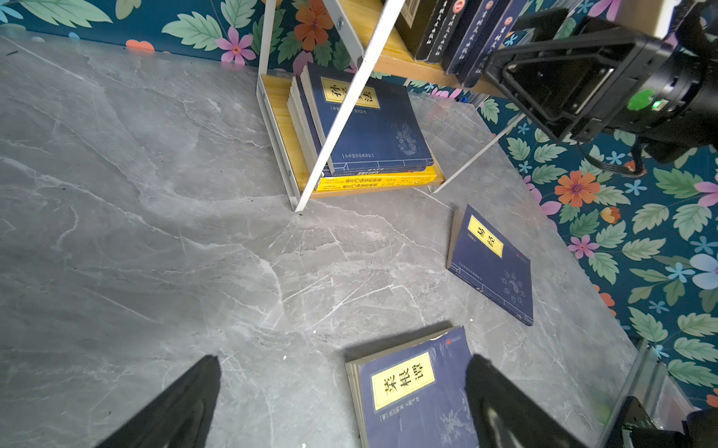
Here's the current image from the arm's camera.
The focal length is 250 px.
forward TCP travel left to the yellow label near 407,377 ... 12.5 centimetres.
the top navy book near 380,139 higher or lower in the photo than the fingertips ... Higher.
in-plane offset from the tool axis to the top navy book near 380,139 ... 5.2 centimetres right; 3.5 centimetres up.
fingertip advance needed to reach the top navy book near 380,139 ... 28.9 centimetres.
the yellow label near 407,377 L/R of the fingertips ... Right.
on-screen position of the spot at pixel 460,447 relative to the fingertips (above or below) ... Below.
